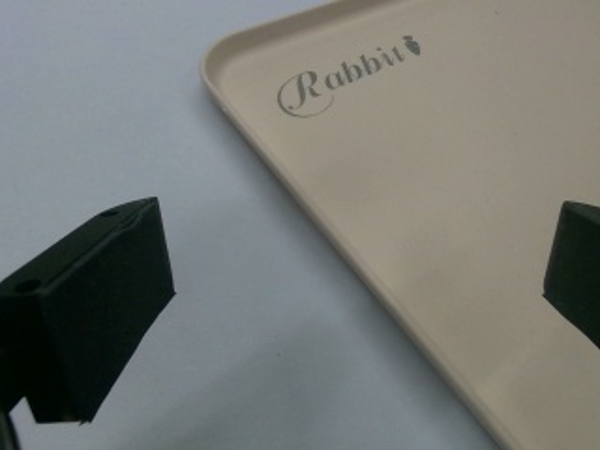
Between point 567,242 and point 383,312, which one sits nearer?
point 567,242

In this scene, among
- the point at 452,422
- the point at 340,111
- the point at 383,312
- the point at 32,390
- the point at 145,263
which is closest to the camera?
the point at 32,390

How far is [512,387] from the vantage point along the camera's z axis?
134mm

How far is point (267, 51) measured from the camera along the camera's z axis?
0.234m

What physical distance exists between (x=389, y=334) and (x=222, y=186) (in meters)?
0.096

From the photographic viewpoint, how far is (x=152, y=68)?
22.9cm

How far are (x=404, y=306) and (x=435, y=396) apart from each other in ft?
0.106

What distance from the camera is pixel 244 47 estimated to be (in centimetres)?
23.0

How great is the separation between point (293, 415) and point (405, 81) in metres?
0.177

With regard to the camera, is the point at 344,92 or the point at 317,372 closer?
the point at 317,372

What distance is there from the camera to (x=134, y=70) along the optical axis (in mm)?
228

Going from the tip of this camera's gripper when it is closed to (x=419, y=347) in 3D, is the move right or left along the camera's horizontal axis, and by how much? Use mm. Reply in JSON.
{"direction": "right", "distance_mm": 23}

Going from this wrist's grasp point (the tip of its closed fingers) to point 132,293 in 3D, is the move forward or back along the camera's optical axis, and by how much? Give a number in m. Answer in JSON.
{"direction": "back", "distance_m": 0.028}

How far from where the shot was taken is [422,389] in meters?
0.137

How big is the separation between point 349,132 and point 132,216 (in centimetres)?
13.6

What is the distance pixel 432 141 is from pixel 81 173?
16.3cm

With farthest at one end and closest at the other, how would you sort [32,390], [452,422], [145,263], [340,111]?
[340,111]
[452,422]
[145,263]
[32,390]

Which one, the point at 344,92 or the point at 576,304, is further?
the point at 344,92

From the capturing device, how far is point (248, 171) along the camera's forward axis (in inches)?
7.44

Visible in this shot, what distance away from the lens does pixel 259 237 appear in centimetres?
17.0

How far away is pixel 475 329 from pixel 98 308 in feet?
0.410

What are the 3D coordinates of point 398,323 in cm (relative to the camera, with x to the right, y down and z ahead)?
(3.6, 3.5, 14.4)

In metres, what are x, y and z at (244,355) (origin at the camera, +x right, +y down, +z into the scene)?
(-0.019, 0.046, 0.145)

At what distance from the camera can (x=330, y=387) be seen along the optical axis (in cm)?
13.8

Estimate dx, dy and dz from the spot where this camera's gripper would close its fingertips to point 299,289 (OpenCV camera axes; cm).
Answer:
(-1.8, 2.3, 4.7)

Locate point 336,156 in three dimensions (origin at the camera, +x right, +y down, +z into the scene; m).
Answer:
(0.017, -0.032, 0.190)

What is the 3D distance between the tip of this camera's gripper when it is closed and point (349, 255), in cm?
4.6
